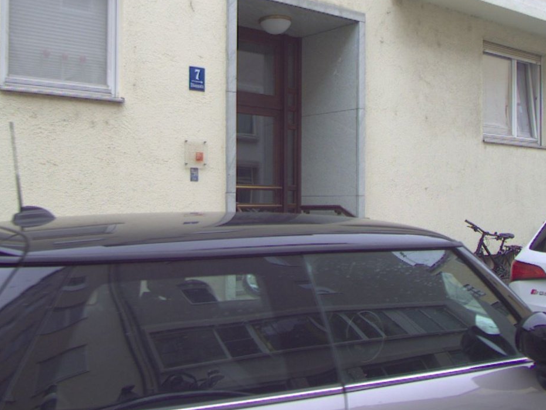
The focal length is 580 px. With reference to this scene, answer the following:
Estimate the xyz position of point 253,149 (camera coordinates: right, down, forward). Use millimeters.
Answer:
(-344, -864, 9315)

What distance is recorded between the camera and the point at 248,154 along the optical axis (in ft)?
30.9

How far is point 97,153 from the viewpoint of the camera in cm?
549

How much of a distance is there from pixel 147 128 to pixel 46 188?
1.22m

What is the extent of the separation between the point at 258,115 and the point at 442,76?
109 inches

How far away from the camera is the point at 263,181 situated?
905 centimetres

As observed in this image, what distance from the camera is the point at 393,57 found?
821 centimetres

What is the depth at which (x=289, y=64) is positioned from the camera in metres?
8.41

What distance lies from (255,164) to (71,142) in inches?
167

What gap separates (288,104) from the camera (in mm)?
8320

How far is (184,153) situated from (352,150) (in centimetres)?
253

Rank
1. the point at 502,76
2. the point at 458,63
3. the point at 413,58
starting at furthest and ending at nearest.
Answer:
1. the point at 502,76
2. the point at 458,63
3. the point at 413,58

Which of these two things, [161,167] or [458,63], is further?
[458,63]

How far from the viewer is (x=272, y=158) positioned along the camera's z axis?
8057 millimetres

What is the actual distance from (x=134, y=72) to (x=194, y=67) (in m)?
0.74

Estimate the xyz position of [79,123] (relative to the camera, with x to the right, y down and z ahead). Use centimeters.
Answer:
(-187, -75, 537)

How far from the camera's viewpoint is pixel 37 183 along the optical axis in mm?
5153

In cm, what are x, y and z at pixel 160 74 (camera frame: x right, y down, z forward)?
(-119, -131, 592)

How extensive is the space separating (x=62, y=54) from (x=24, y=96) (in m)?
0.62

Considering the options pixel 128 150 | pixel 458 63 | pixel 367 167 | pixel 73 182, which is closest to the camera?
pixel 73 182

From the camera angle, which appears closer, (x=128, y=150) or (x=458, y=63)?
(x=128, y=150)

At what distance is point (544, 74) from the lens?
418 inches
